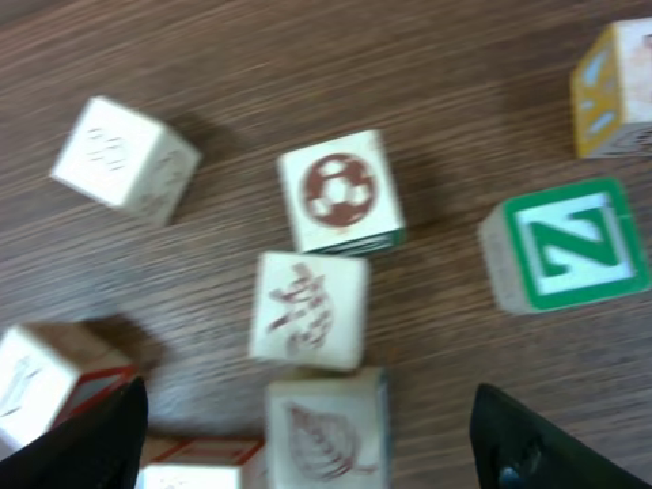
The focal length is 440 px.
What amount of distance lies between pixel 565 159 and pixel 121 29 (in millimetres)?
185

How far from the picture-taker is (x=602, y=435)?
5.30 inches

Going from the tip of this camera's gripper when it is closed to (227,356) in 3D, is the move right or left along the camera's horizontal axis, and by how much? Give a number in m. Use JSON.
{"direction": "left", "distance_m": 0.031}

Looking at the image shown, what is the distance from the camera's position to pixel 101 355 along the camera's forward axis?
0.492 feet

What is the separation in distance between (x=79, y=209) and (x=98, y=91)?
0.169ft

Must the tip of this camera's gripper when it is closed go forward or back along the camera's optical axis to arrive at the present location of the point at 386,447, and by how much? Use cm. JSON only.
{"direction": "forward", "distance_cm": 3.0}

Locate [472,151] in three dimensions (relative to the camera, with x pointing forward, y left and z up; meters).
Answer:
(0.155, -0.051, 0.032)

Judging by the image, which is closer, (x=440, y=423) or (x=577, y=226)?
(x=577, y=226)

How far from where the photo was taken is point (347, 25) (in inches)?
6.71

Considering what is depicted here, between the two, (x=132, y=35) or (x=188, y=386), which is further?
(x=132, y=35)

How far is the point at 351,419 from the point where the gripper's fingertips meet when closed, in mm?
27

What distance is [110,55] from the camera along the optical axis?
18.5cm

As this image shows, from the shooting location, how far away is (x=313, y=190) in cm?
13.0

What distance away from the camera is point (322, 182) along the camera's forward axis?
0.130m

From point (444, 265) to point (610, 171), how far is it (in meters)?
0.062

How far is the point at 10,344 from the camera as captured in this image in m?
0.135

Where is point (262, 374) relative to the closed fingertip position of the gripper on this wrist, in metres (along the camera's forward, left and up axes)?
(0.058, 0.018, -0.011)

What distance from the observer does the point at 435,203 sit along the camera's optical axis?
15.4 centimetres

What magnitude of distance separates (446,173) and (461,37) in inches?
2.05

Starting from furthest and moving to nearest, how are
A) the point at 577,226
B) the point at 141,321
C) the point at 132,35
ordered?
the point at 132,35 > the point at 141,321 > the point at 577,226

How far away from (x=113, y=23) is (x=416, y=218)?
156mm

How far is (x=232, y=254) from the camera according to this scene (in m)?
0.162

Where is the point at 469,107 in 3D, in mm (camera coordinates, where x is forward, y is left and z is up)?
(157, -51, 48)

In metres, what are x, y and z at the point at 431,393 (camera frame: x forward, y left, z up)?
(0.144, -0.034, -0.048)

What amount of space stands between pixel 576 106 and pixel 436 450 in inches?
4.79

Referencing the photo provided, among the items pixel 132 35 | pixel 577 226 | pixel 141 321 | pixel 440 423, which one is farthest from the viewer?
pixel 132 35

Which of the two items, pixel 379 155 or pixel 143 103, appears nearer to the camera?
pixel 379 155
